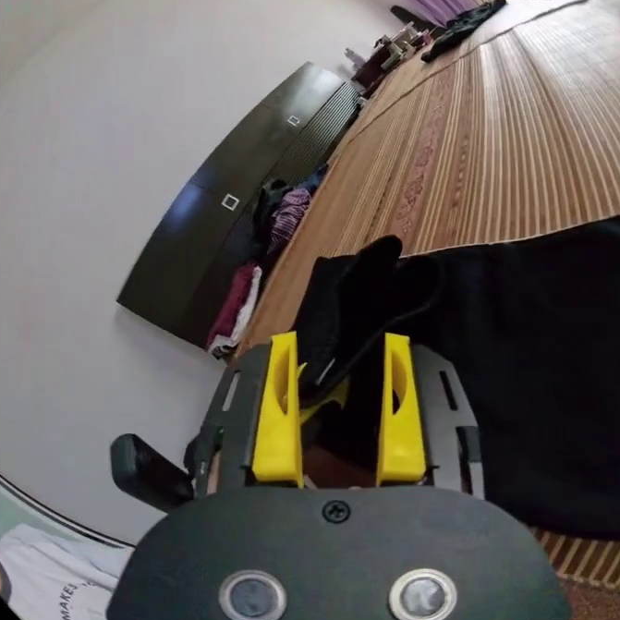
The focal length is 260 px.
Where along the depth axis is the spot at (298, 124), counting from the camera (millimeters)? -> About 1742 mm.
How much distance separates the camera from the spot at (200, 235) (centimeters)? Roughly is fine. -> About 151 cm.
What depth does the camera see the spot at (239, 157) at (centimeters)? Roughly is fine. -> About 159 cm.
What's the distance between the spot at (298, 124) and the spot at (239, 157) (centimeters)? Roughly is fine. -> About 58 cm.
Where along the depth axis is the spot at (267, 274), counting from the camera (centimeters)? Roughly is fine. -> About 126 cm.
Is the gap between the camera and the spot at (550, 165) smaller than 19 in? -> Yes.
